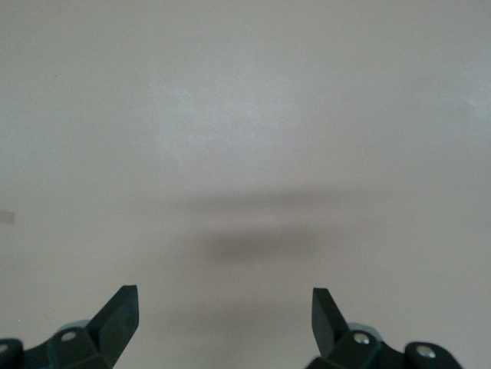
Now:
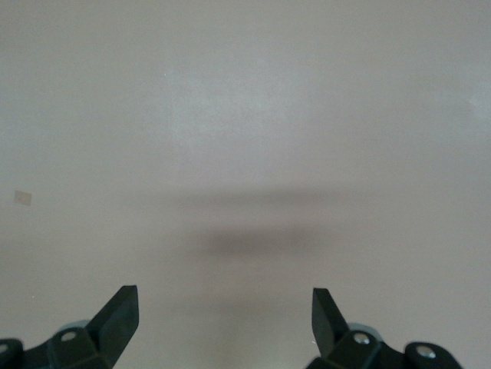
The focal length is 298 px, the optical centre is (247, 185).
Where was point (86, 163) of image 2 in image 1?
[71, 178]
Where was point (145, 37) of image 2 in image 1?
[128, 46]
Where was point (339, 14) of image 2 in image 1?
[329, 16]
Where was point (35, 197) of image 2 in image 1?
[19, 216]
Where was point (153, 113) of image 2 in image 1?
[139, 124]
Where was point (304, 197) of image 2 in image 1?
[299, 206]
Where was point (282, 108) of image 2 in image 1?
[273, 114]
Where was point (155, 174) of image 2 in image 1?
[143, 187]
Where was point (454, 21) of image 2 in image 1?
[448, 19]
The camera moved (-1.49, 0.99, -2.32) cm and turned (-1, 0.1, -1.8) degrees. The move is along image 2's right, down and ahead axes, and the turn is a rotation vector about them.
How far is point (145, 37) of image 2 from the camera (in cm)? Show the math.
Match in image 1: (128, 46)
Lens distortion: small
With the camera's turn undone = (128, 46) rotated by (1, -0.1, 1.8) degrees = (131, 36)
Shift in x = 131 − 145 = -14 px
Pixels from centre = 131 − 247 = -116 px
Depth = (focal length × move right − pixels from centre × move ahead) ÷ shift = (298 × (-1.49) − (-116) × (-2.32)) ÷ (-14) = (-444.02 − 269.12) ÷ (-14) = -713.14 ÷ (-14) = 50.9 cm
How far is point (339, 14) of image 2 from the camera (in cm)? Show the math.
Match in image 1: (329, 16)
Lens distortion: small
With the camera's turn undone = (329, 16) rotated by (1, -0.1, 1.8) degrees = (335, 12)
Shift in x = 335 − 339 = -4 px, too small to triangulate
Depth by eye ≈ 51.2 cm
